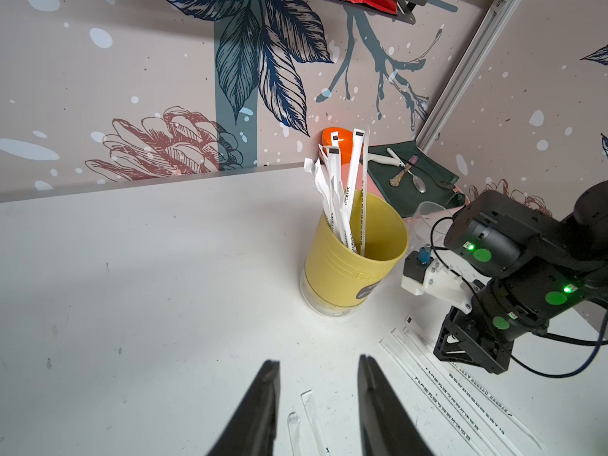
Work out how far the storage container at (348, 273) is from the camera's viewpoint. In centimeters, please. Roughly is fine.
31 centimeters.
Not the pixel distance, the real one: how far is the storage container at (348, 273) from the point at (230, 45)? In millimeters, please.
412 millimeters.
